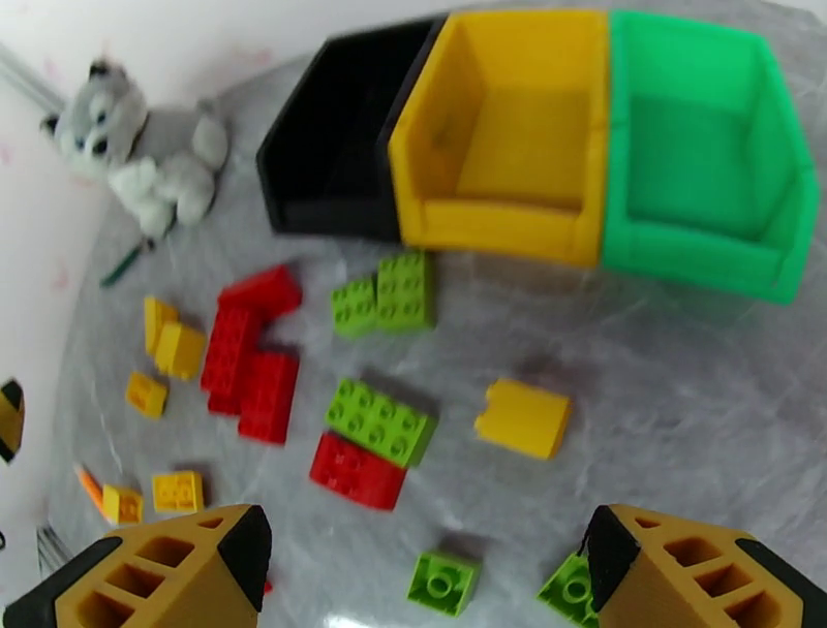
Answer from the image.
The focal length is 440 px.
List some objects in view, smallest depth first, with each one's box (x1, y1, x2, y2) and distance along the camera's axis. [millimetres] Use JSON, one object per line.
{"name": "green toy brick", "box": [538, 554, 599, 628], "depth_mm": 177}
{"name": "green toy brick", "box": [407, 553, 481, 617], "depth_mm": 205}
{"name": "yellow toy brick", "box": [474, 379, 571, 460], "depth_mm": 209}
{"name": "green plastic bin", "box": [603, 11, 819, 303], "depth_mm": 232}
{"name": "red toy brick", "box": [309, 432, 406, 511], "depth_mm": 250}
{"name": "green toy brick", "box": [326, 379, 436, 468], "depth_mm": 252}
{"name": "green toy brick", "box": [377, 251, 434, 332], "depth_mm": 271}
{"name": "green toy brick", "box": [331, 278, 376, 338], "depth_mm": 283}
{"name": "yellow toy brick", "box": [153, 471, 204, 513], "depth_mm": 288}
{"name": "red toy brick", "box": [238, 352, 299, 445], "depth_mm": 291}
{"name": "red toy brick", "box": [201, 307, 263, 400], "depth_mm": 292}
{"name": "yellow plastic bin", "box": [389, 10, 608, 266], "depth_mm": 304}
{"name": "red toy brick", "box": [218, 265, 302, 321], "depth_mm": 306}
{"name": "yellow toy brick", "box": [102, 484, 143, 525], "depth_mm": 309}
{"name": "yellow toy brick", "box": [155, 322, 207, 380], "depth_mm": 330}
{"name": "yellow toy brick", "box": [125, 372, 167, 418], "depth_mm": 347}
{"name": "black plastic bin", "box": [256, 17, 445, 242], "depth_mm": 351}
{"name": "yellow toy brick", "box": [144, 296, 179, 356], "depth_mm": 361}
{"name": "orange marker", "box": [75, 466, 103, 515], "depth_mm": 361}
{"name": "gray plush toy", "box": [41, 61, 228, 242], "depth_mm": 368}

